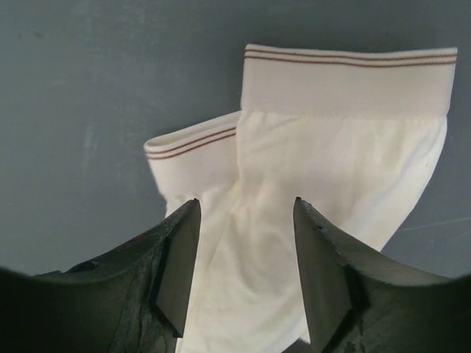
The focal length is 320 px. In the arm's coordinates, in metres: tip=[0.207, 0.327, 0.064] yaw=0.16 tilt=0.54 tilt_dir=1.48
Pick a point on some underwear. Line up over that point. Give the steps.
Underwear: pixel (343, 153)
Where the gripper would land: (236, 170)
Offset right in the image ≈ 0.062 m
Offset up in the image ≈ 0.012 m
Image right, in the arm's axes = (cos(yaw), sin(yaw)) = (cos(0.16), sin(0.16)) = (0.987, 0.159)
Image up, in the arm's axes = (-sin(yaw), cos(yaw)) = (-0.159, 0.987)
Move = offset right × image right + offset up × image up = 0.062 × (0.987, 0.159) + 0.012 × (-0.159, 0.987) = (0.059, 0.022) m
New position = tip + move = (0.207, 0.327) + (0.059, 0.022) = (0.266, 0.349) m
Length of the move = √(0.059² + 0.022²) = 0.063 m
Lined up already (within 0.02 m)? 0.063 ≥ 0.02, so no
